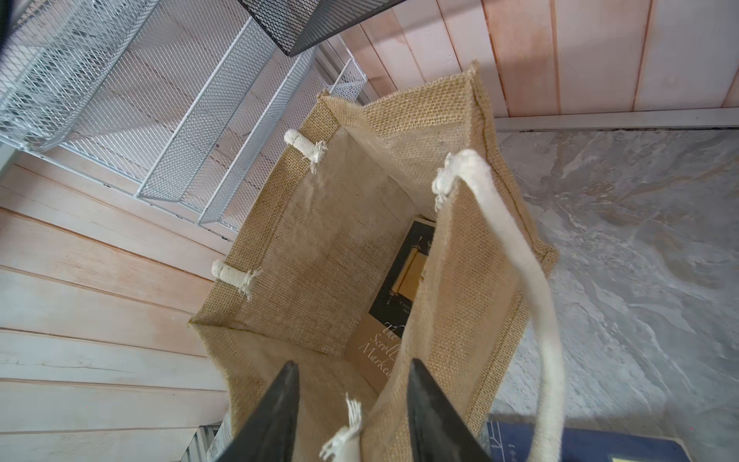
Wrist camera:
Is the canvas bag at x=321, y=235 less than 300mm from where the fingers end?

Yep.

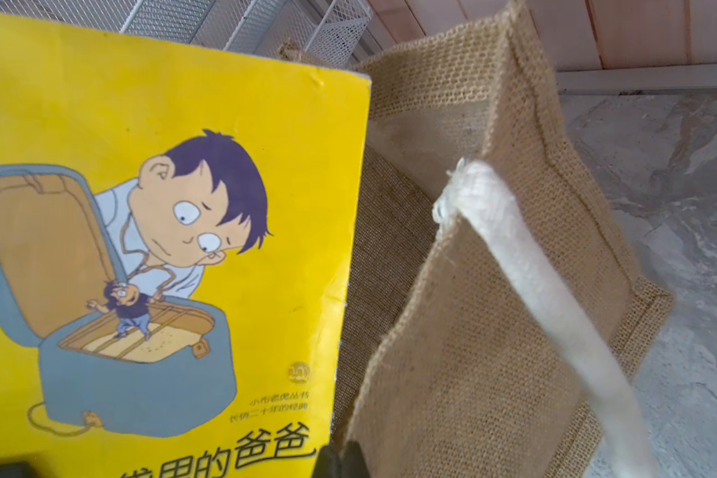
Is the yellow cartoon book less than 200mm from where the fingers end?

Yep.

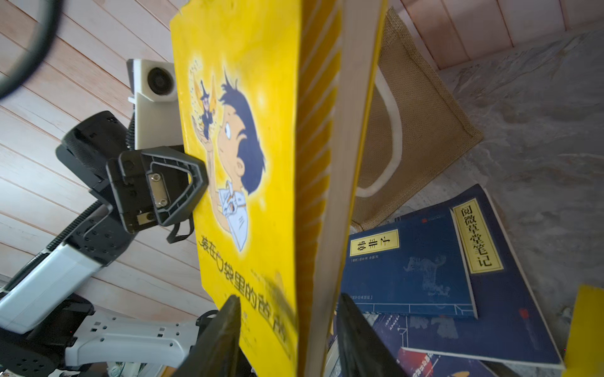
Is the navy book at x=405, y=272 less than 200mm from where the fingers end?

Nope.

